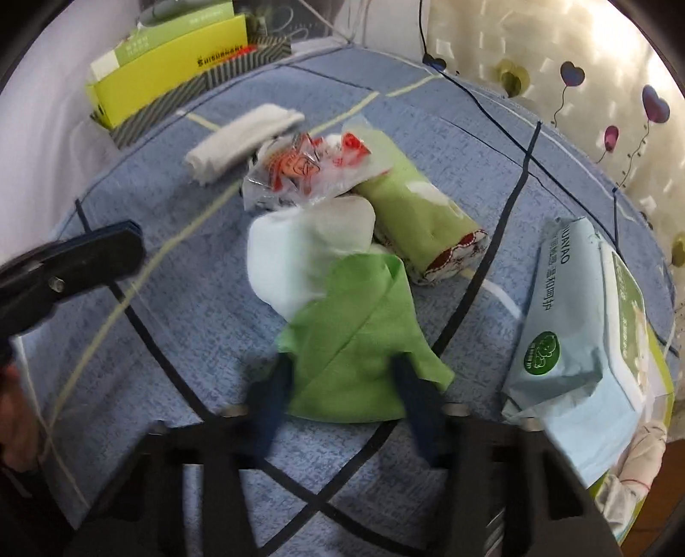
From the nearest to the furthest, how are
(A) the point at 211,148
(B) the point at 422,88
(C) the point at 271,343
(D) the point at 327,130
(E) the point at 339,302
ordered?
(E) the point at 339,302
(C) the point at 271,343
(A) the point at 211,148
(D) the point at 327,130
(B) the point at 422,88

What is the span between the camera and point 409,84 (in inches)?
9.98

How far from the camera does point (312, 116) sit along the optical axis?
204mm

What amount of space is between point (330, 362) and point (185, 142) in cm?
24.2

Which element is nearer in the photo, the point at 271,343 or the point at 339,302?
the point at 339,302

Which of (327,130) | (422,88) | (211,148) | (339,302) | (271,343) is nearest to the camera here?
(339,302)

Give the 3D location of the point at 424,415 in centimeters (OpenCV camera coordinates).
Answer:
(2.6, 3.9, 7.4)

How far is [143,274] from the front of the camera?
0.455 feet

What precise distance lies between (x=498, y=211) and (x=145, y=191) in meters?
0.29

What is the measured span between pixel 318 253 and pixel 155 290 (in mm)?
113

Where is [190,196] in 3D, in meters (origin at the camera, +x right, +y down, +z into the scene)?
(-0.113, -0.070, 0.163)

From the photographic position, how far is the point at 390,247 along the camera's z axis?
0.14 meters

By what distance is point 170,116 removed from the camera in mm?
210

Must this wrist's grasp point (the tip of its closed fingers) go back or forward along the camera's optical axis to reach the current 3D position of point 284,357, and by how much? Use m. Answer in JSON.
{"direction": "back", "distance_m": 0.025}

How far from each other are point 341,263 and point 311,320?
0.03 metres

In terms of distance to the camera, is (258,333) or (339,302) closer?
(339,302)

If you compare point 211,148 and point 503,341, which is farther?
point 211,148

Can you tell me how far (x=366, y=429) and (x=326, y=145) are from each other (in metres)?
0.14

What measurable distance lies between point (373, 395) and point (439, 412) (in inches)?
1.48

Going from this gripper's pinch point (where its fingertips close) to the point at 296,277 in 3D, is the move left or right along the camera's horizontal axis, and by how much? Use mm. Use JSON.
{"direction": "left", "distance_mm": 19}

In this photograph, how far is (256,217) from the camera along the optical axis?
15.8 centimetres

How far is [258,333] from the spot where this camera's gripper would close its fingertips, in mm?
46

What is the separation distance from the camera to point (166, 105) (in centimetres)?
21.8

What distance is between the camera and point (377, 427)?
114mm

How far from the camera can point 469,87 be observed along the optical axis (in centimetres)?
27.1

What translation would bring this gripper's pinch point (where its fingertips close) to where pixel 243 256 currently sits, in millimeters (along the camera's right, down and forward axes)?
(-59, -57, 18)

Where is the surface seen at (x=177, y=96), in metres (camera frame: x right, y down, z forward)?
(-0.214, -0.254, 0.220)
